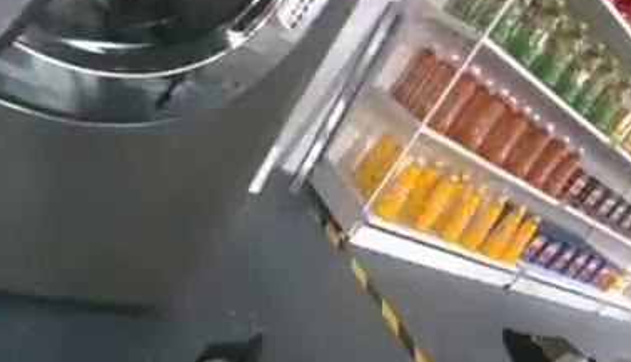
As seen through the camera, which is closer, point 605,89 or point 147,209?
point 147,209

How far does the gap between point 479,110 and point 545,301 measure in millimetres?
1418

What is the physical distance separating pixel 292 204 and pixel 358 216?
26.4cm

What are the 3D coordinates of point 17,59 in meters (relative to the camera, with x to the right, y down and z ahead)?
(-0.322, -0.131, 0.633)

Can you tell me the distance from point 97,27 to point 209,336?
0.559 meters

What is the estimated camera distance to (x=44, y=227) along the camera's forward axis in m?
0.774

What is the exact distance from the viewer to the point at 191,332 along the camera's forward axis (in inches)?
38.21

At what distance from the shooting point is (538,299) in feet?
8.516

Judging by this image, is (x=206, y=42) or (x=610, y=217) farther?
(x=610, y=217)

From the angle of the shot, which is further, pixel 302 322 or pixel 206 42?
pixel 302 322

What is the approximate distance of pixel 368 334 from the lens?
1331 mm

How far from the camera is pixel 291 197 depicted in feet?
6.131

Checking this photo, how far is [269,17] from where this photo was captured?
2.315 ft

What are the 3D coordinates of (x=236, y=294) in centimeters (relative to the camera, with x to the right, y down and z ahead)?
(-16.3, 23.7, 115.8)

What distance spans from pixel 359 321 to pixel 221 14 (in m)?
0.888

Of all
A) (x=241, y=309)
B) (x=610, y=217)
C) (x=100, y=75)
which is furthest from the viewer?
(x=610, y=217)

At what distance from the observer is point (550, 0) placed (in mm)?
1558

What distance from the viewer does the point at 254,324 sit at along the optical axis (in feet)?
3.605

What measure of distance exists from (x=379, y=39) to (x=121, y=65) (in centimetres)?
112.1

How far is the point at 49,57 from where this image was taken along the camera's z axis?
63.1 centimetres

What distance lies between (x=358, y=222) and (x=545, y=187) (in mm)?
810

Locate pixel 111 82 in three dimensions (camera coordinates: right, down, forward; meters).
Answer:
(-0.234, -0.112, 0.666)

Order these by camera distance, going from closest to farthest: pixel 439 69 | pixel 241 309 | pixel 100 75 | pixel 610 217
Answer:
1. pixel 100 75
2. pixel 241 309
3. pixel 439 69
4. pixel 610 217
